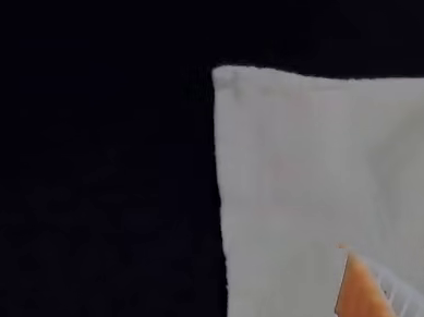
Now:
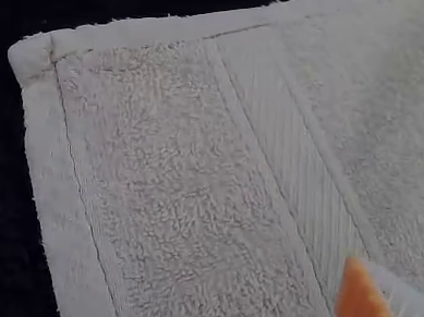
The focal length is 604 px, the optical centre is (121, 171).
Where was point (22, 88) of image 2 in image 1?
[217, 94]
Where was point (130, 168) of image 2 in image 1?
[263, 135]
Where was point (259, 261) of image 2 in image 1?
[319, 190]
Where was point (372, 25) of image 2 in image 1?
[404, 99]
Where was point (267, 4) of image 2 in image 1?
[346, 78]
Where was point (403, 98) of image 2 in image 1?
[413, 137]
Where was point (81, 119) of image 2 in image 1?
[242, 109]
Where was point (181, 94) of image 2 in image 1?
[293, 110]
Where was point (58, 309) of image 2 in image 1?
[218, 186]
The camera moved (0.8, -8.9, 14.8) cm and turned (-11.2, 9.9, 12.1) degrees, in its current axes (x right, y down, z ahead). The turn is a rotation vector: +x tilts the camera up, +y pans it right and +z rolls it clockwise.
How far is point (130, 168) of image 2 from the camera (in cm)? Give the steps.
Match in image 1: (263, 135)
Lens distortion: too large to triangulate
Depth by eye: about 16.2 cm
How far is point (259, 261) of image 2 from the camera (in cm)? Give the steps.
Match in image 1: (319, 190)
Lens distortion: too large to triangulate
Depth by eye: about 15.5 cm
